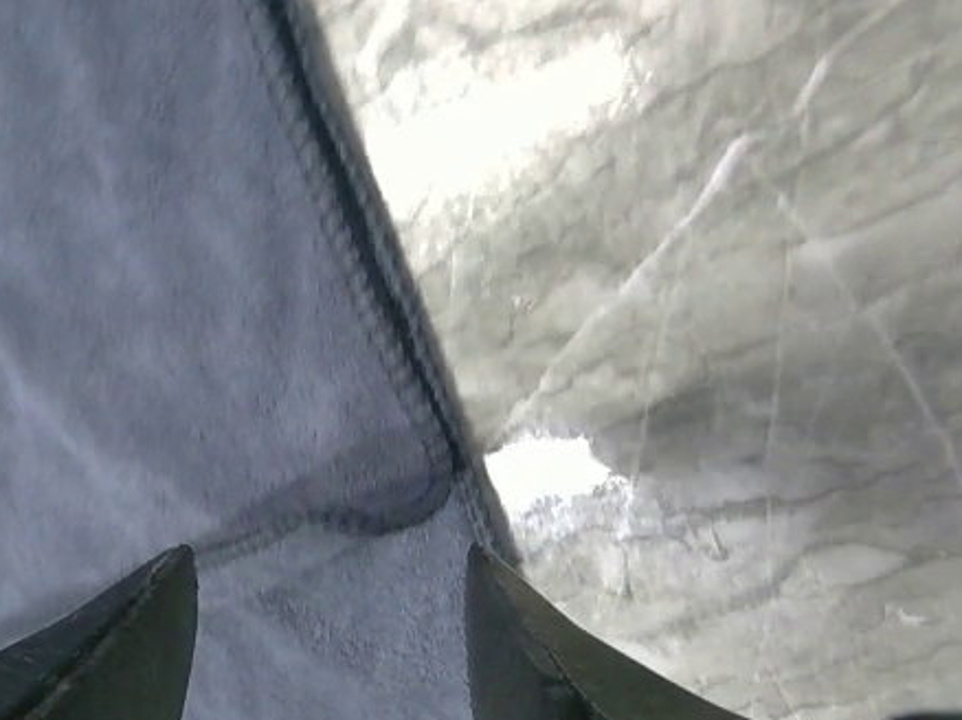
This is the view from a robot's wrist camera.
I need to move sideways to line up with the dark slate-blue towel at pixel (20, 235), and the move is 8.4cm to the left.
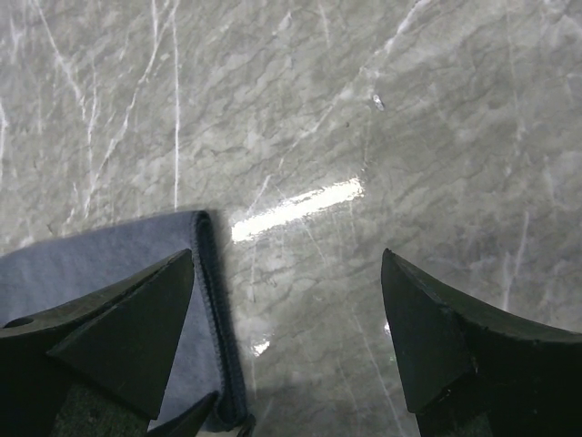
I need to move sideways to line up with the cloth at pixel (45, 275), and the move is 23.9cm to the left.
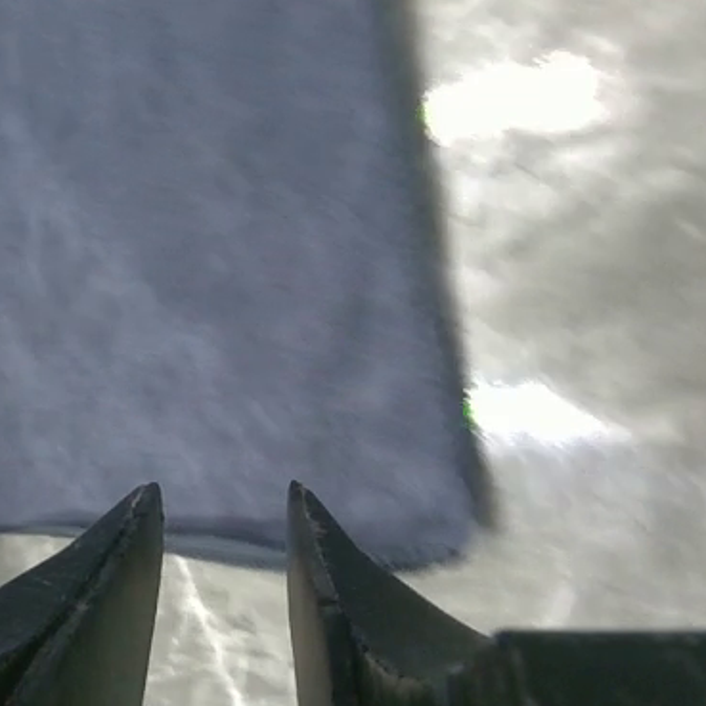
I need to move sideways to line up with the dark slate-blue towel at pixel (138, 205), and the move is 3.2cm to the left.
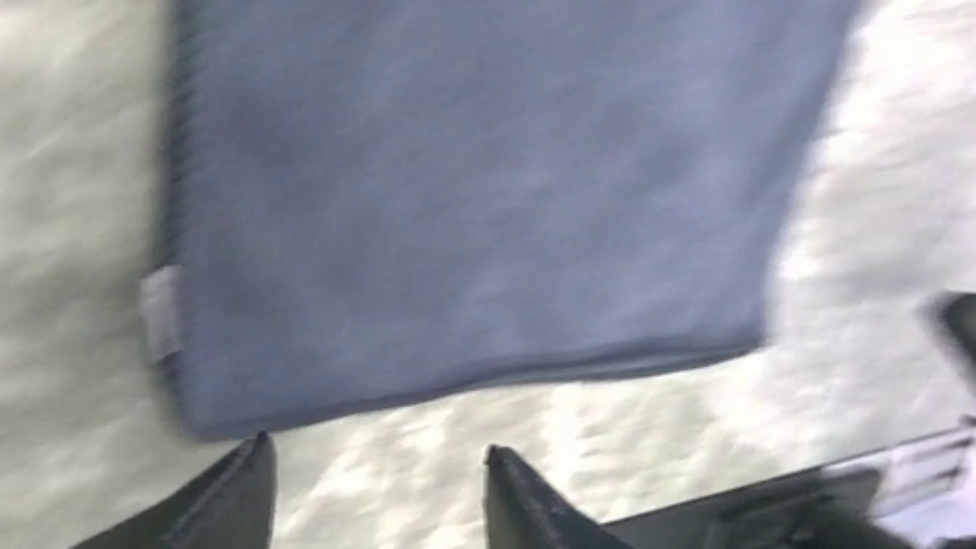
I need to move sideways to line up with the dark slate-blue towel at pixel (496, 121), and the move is 3.1cm to the right.
